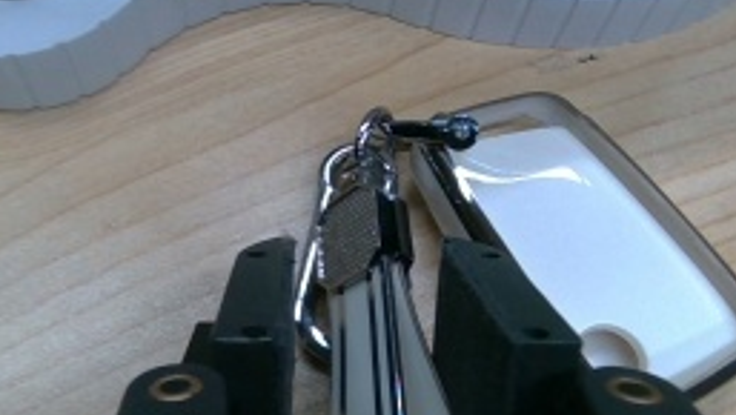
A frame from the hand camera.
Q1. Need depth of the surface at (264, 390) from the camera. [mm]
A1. 78

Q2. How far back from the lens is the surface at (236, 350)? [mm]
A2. 77

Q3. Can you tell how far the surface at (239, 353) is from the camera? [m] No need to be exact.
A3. 0.08

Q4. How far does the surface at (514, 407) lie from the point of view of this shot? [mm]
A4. 77

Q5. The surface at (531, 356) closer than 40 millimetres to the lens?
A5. no

